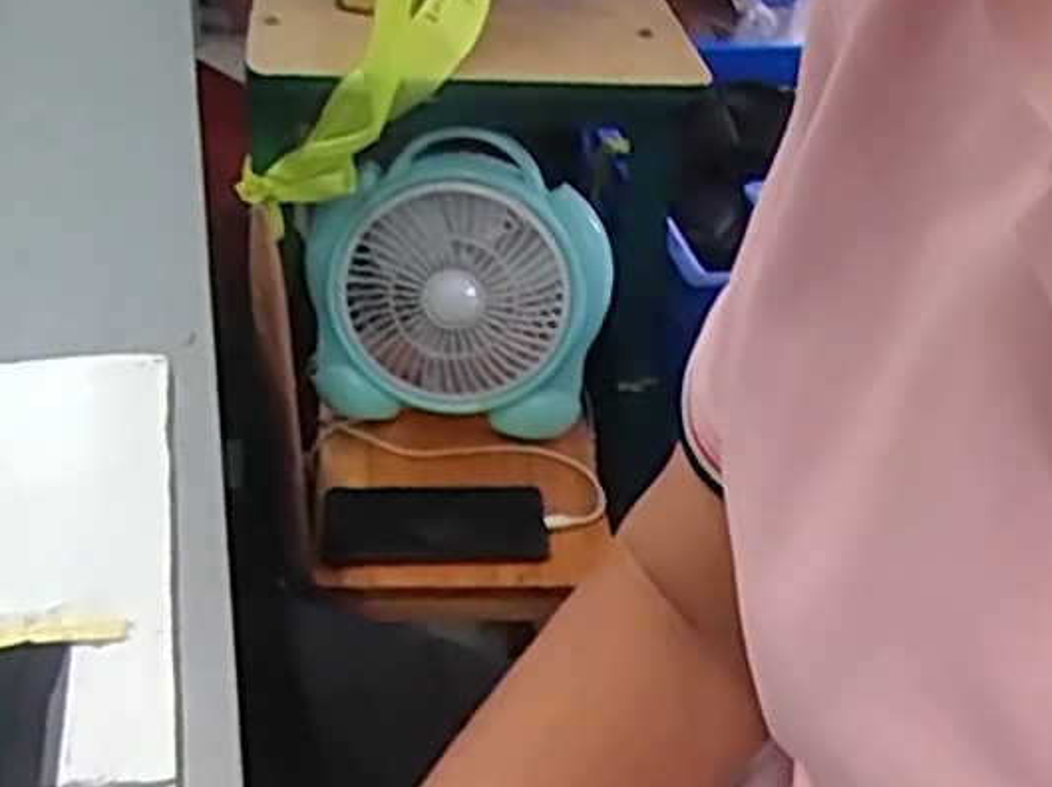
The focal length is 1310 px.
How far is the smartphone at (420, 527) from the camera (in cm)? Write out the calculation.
Edges: (319, 530), (547, 524)
Actual span across the line of sight ≈ 17.4 cm
Span in pixels = √((547 - 319)² + (530 - 524)²) = 228 px
Distance = focal length × actual span / span in pixels = 1310 × 17.4 / 228 = 100.0 cm
